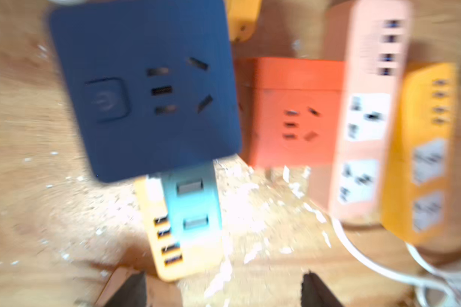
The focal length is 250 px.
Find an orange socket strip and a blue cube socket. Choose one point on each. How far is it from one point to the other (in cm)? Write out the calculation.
Orange socket strip: at (289, 91), depth ≈ 14.8 cm
Blue cube socket: at (145, 50), depth ≈ 8.9 cm
Offset in the image plane ≈ 6.7 cm
Depth offset = 14.8 − 8.9 = 5.9 cm
Straight-line distance = √(offset in the image plane² + depth offset²) = √(6.7² + 5.9²) = 8.9 cm
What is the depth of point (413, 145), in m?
0.216
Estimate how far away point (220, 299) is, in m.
0.239
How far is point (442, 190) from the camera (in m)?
0.240
